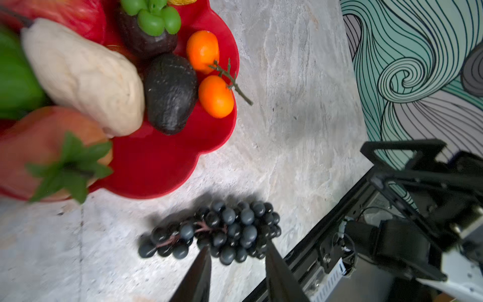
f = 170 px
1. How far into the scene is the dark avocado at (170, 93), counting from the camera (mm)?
165 millimetres
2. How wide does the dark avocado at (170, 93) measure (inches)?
2.0 inches
